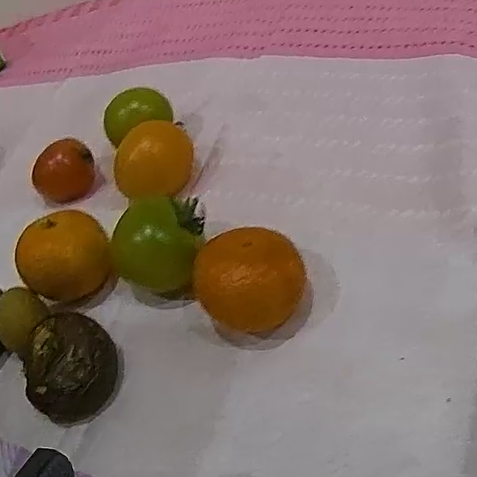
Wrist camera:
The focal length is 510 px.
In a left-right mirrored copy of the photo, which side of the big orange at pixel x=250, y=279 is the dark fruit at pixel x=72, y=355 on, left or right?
right
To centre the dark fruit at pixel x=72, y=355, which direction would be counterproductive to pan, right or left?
right
